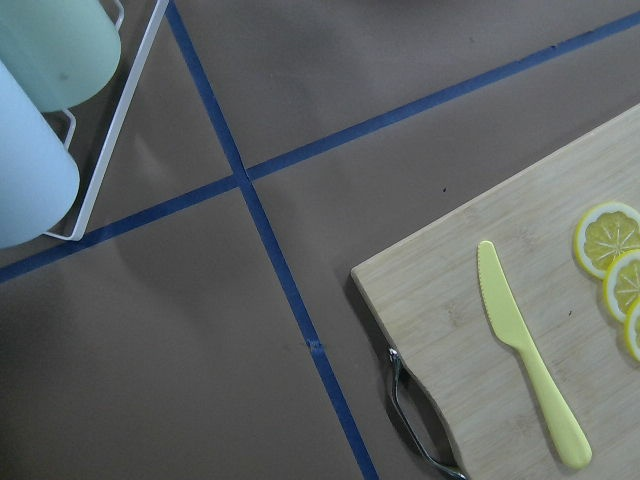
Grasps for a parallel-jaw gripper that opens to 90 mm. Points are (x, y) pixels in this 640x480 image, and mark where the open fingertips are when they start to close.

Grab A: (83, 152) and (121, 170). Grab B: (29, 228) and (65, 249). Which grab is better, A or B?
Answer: A

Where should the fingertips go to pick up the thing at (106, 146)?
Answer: [[83, 159], [117, 174]]

